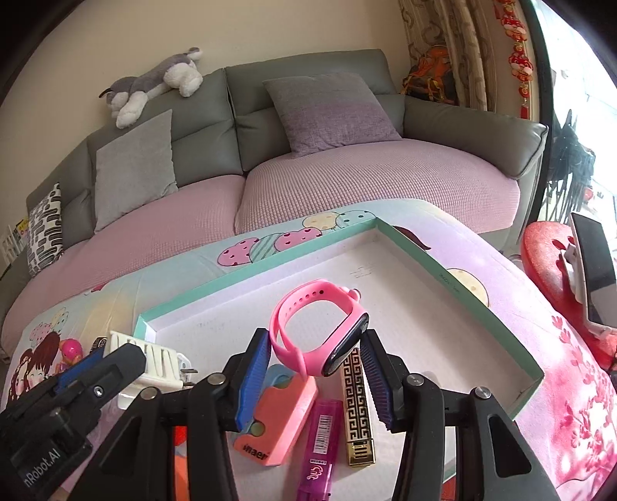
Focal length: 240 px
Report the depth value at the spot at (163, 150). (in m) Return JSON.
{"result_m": 0.654}
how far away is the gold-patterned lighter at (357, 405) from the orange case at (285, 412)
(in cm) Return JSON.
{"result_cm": 4.4}
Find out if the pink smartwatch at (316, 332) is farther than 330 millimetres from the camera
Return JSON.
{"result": false}
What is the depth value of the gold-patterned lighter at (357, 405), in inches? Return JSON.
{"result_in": 4.8}
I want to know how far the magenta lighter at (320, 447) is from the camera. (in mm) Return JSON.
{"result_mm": 115}
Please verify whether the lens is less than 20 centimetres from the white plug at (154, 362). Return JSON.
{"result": true}
